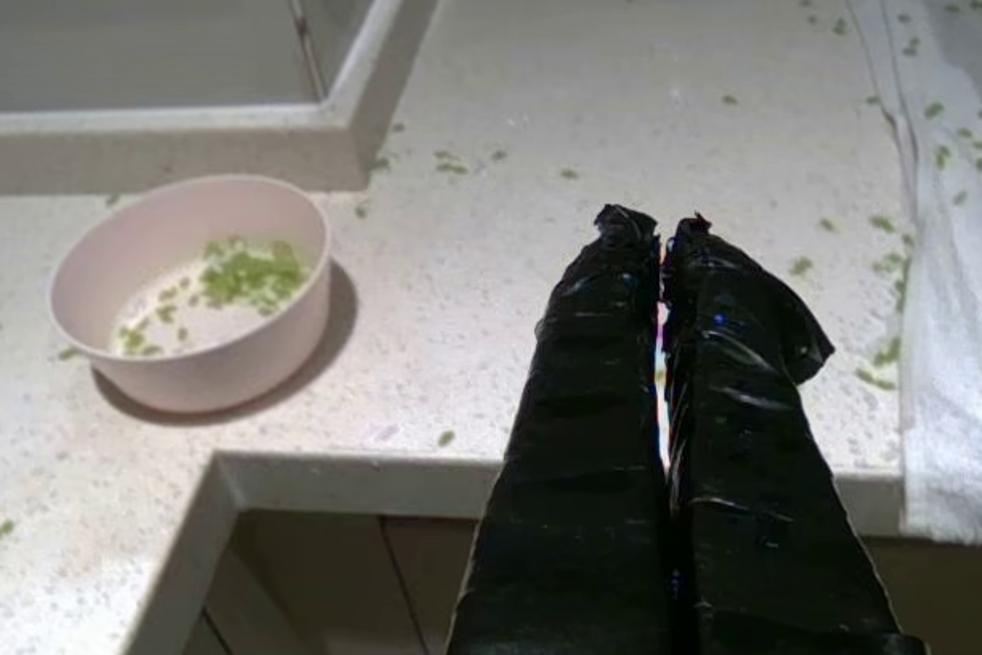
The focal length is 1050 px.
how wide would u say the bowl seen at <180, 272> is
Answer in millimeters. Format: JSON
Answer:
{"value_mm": 118}
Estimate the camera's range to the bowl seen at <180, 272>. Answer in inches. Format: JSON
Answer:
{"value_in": 19.0}
